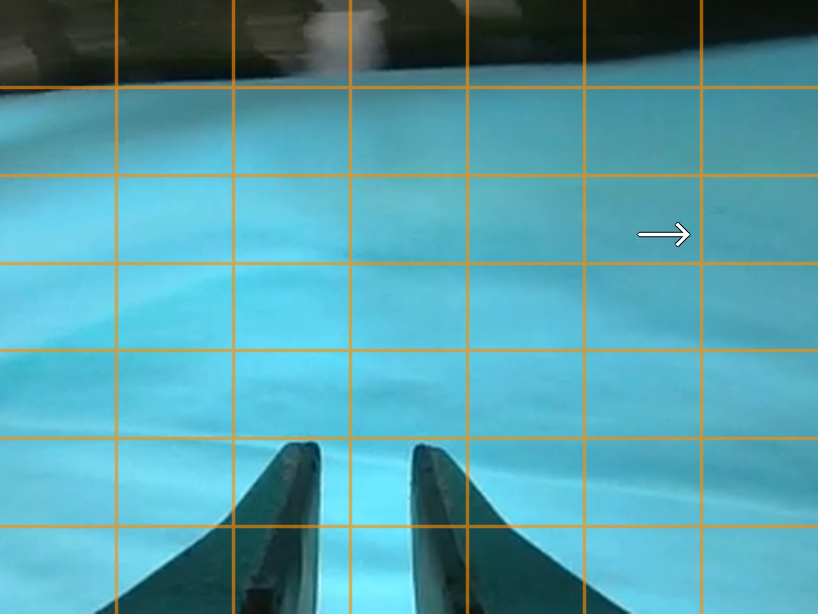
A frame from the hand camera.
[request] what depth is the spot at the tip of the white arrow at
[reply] 17.1cm
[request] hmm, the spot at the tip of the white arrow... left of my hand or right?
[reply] right
